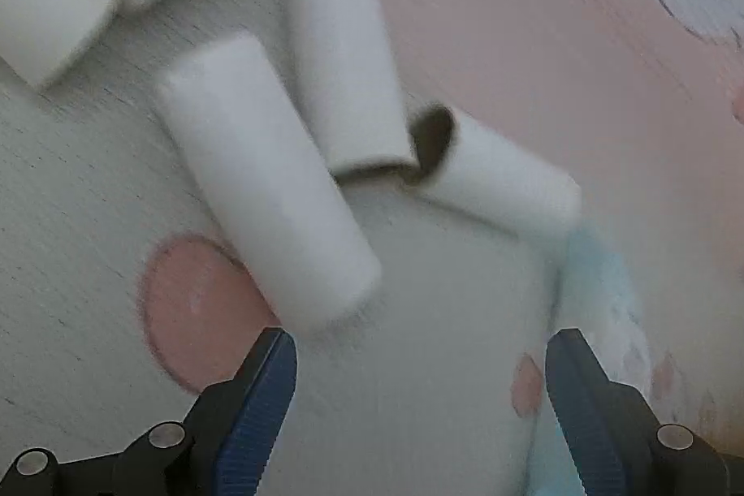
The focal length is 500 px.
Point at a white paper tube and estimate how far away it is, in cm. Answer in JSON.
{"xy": [251, 155], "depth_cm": 15.1}
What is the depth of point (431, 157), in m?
0.230
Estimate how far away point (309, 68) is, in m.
0.192
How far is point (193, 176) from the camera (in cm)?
15.6
